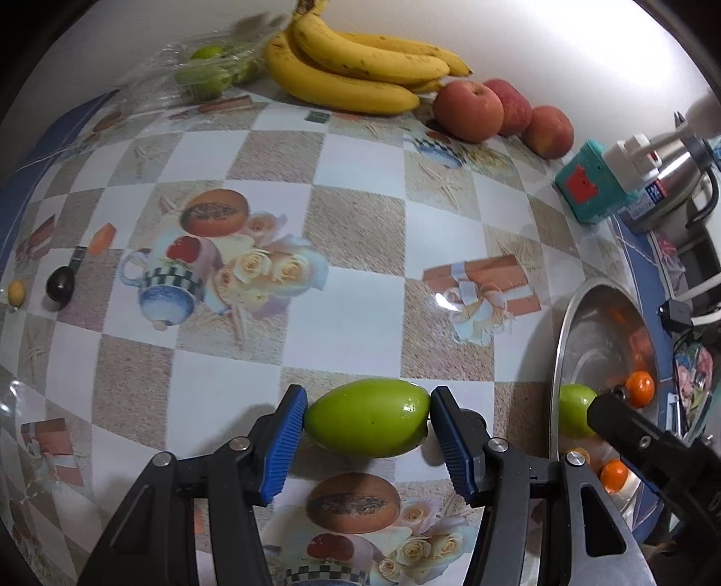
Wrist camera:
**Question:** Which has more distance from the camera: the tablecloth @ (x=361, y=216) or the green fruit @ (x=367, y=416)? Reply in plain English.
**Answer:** The tablecloth, I'd say.

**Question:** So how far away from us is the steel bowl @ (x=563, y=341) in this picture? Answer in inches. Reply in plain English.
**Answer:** Roughly 5.8 inches from the viewpoint.

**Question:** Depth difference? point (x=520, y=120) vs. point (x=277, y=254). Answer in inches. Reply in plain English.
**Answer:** Point (x=520, y=120) is farther by 2.7 inches.

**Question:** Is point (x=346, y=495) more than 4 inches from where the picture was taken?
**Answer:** yes

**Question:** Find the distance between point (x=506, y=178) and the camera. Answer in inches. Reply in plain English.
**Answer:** Close to 8.9 inches.

